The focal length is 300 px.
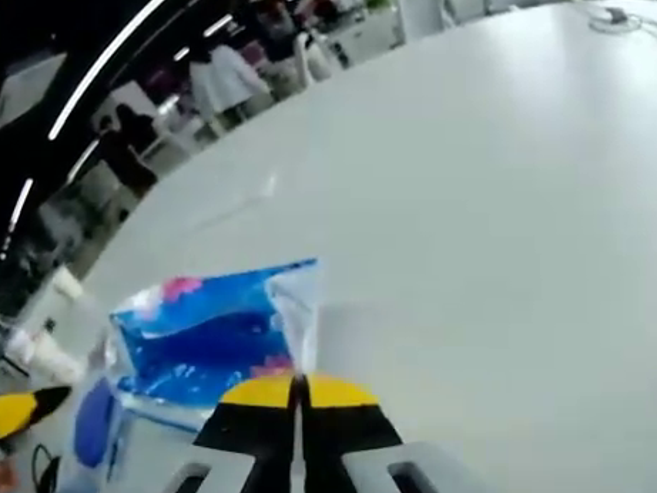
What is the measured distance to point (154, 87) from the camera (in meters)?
2.722

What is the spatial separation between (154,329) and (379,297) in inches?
5.48

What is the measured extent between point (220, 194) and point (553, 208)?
1.568ft

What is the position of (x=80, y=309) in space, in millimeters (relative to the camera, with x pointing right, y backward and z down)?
(-565, -510, 153)

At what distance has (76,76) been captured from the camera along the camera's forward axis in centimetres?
254.4

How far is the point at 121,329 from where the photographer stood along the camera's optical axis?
159 millimetres

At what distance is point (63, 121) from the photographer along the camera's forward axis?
9.865 feet

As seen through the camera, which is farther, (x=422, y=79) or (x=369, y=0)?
(x=369, y=0)

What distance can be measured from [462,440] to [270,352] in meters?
0.099

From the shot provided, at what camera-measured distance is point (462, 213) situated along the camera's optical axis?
7.66 inches

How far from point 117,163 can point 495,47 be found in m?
3.485

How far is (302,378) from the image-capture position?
109 millimetres

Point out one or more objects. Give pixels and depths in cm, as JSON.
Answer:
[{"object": "Deeyeo packet", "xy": [93, 428], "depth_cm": 18.9}]

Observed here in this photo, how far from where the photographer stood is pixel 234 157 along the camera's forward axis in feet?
2.083

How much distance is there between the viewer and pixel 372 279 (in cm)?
19.4

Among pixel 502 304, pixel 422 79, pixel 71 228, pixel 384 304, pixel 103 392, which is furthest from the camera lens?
pixel 71 228

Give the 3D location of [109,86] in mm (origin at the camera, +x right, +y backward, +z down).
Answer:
(-3225, -3152, -2438)

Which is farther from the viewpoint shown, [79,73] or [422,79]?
[79,73]
